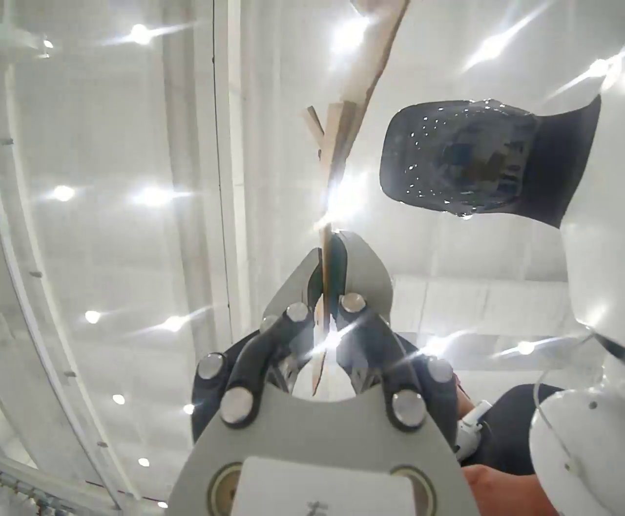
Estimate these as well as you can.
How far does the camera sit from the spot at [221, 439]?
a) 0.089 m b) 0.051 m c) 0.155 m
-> b
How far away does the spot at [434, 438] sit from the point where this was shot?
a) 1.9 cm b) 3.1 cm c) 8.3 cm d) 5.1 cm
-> d
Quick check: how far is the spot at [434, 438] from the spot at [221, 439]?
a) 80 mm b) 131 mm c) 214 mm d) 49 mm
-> d
